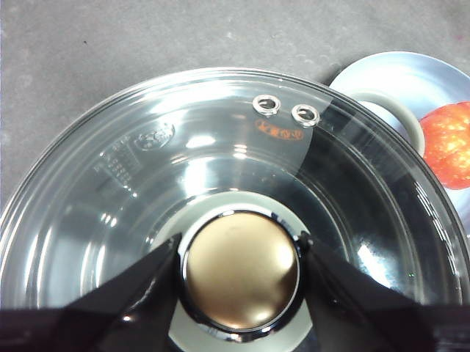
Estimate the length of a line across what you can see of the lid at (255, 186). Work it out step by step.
Real span ≈ 19.2 cm
Edge pixels: (19, 189), (439, 184)
Apparent span = √((439 - 19)² + (189 - 184)²) = 420 px
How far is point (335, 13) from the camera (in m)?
0.401
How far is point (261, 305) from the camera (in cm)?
10.1
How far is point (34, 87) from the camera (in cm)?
34.3
